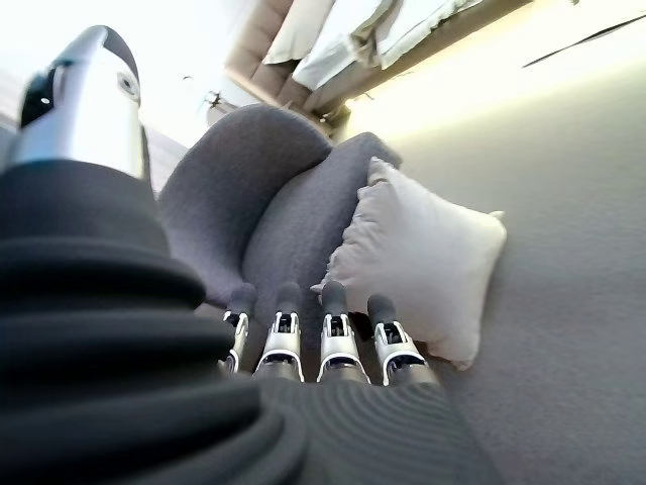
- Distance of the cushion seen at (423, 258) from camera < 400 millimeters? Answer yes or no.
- no
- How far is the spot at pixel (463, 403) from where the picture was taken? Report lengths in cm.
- about 71 centimeters
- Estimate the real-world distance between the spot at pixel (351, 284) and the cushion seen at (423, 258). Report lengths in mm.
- about 172 millimeters
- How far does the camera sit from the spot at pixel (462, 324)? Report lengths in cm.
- about 71 centimeters
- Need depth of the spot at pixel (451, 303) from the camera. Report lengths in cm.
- about 71 centimeters
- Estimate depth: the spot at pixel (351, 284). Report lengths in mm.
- about 728 millimeters
